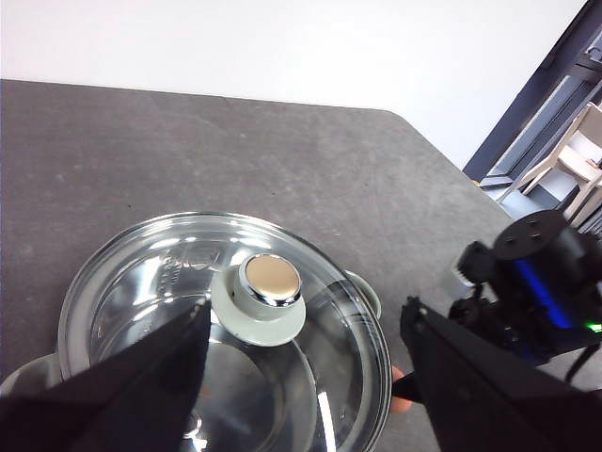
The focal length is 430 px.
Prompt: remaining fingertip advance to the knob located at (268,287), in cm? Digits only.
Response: 14.0

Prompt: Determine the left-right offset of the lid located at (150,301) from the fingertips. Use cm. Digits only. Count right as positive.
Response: -12.6

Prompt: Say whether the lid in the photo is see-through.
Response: Yes, the lid is see-through.

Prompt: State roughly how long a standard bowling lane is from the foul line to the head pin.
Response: About 18 metres (60 feet).

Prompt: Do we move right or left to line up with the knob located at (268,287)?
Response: left

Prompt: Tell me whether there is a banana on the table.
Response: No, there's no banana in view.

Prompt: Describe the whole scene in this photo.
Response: A round glass lid with a pale knob sits on a dark grey tabletop, with blurry dark gripper fingers in the foreground. A black device with a bluish-purple lens-like part is on the right. Behind the table there is a pale floor and part of a light-coloured chair.

